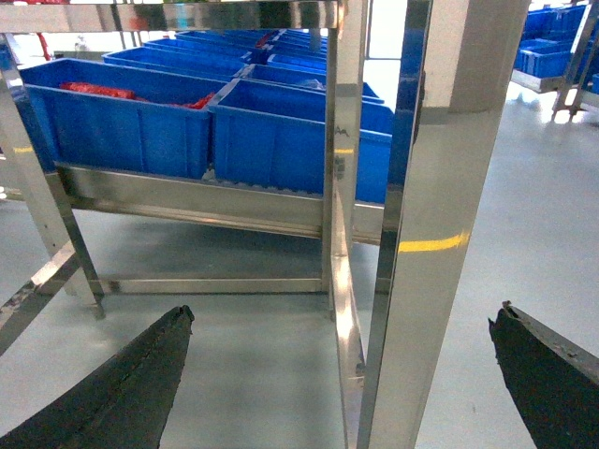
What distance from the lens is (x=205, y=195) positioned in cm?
86.3

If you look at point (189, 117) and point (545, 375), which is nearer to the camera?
point (545, 375)

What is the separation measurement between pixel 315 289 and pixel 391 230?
768 mm

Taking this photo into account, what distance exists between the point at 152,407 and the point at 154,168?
86.7cm

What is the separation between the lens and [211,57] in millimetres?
1466

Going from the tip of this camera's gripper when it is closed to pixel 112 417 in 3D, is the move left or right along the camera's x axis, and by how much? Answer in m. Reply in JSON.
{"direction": "left", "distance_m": 0.046}

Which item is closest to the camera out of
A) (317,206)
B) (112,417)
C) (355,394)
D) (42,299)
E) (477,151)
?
(112,417)

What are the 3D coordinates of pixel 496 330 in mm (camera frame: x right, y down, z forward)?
(51, 26, 98)

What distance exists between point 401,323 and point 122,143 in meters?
0.81

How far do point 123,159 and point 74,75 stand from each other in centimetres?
40.3

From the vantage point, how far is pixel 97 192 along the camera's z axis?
86.2 cm

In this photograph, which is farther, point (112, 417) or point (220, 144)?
point (220, 144)

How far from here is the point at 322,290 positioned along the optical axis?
3.124 feet

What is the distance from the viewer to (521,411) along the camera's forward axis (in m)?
0.09

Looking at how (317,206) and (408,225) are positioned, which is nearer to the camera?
(408,225)

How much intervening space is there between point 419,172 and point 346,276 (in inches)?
23.16

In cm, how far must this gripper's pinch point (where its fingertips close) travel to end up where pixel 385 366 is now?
16.1

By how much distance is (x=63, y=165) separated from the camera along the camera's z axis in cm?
83.4

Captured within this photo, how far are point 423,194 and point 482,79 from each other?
0.05m

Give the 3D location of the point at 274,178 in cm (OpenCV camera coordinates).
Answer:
(-7.3, -13.0, 89.4)

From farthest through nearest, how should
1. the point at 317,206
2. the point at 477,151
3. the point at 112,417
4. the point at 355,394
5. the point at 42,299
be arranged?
1. the point at 317,206
2. the point at 42,299
3. the point at 355,394
4. the point at 477,151
5. the point at 112,417

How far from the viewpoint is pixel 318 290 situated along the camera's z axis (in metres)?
0.95

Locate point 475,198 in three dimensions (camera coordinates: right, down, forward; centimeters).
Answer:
(8.2, -1.6, 17.9)

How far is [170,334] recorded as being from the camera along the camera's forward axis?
9.1cm

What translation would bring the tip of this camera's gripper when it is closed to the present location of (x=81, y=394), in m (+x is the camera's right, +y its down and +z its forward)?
(-0.051, 0.008, -0.031)

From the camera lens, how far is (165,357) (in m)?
0.09

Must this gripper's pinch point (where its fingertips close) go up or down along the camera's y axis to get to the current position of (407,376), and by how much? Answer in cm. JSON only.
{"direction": "down", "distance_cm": 7.2}
